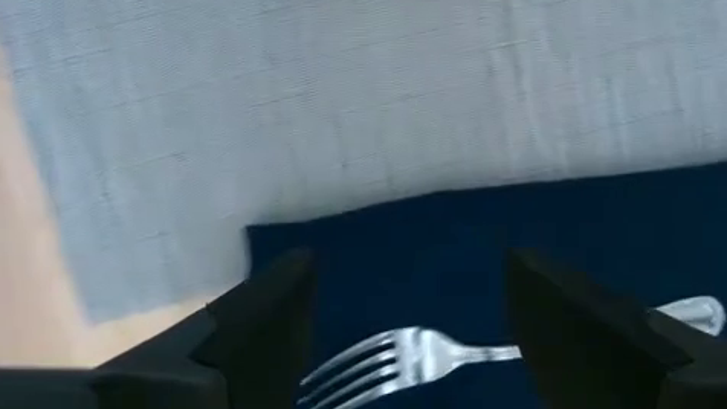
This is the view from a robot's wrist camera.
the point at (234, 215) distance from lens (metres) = 0.208
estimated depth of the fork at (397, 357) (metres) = 0.215
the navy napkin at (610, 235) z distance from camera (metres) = 0.212
